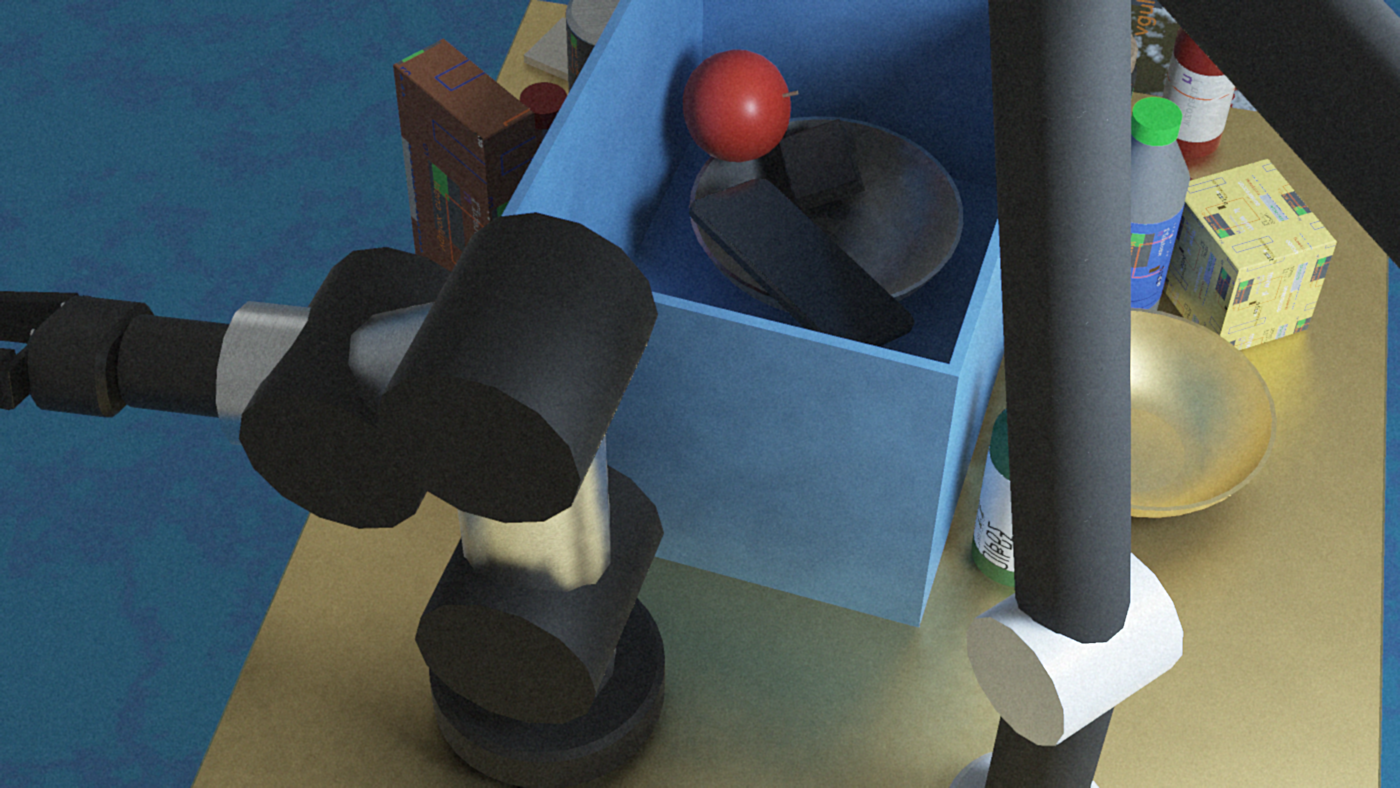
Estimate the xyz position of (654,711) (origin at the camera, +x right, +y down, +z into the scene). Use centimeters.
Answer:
(-2.5, 17.5, 119.1)

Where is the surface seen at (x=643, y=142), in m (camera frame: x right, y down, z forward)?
(-0.036, -0.162, 1.392)

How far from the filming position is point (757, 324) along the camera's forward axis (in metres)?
1.110

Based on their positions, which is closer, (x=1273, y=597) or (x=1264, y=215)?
(x=1273, y=597)

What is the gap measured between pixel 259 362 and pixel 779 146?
456 mm

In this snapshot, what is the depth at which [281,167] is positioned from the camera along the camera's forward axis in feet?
8.905

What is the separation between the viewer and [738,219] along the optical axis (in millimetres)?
1353

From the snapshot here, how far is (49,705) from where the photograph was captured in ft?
7.181

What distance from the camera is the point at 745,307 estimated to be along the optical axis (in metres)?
1.416

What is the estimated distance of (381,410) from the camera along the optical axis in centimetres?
98.3

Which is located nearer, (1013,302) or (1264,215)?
(1013,302)

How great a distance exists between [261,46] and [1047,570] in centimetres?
211.8

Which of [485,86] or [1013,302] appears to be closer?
[1013,302]

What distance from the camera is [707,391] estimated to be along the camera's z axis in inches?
45.63

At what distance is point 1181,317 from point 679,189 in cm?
35.5

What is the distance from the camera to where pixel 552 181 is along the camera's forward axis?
3.982ft

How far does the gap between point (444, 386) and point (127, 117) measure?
1.951 m

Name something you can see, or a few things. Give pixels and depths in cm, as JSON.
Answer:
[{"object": "phone", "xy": [800, 264], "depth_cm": 134.0}]
